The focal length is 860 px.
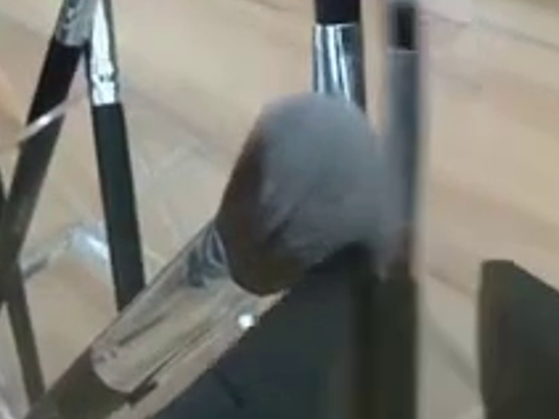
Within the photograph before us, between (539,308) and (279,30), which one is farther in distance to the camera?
(279,30)

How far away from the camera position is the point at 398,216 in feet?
0.346

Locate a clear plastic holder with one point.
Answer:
(41,293)

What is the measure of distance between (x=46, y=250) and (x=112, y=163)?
9.5 cm

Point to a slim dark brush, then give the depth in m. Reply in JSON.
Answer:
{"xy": [396, 147], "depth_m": 0.107}

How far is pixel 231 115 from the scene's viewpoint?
0.282 m

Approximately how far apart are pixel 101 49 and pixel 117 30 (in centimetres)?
16.1

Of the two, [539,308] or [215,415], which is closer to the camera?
[215,415]

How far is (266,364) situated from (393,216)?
0.035 meters

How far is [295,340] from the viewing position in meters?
0.081

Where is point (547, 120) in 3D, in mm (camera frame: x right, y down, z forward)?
(80, -27, 251)

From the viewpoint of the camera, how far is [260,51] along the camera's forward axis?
299 millimetres

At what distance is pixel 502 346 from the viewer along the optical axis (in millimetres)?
94

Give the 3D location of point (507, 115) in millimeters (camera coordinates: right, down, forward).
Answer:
(69, -29, 256)

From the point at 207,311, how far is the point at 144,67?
0.196 m

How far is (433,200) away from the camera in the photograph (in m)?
0.240

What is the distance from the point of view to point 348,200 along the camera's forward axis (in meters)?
0.102

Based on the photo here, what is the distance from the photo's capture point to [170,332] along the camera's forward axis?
0.426 feet

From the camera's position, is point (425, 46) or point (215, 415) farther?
point (425, 46)
